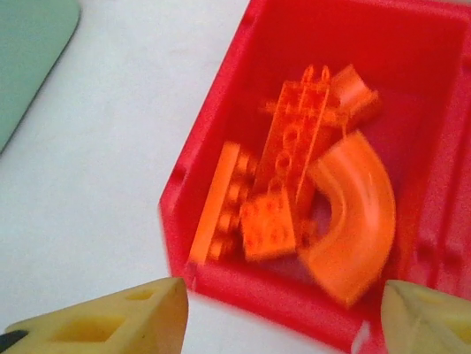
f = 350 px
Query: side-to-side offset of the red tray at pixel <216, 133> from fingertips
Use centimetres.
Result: Left 3 centimetres.
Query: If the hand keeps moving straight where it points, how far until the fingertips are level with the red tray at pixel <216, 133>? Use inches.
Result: 4 inches.
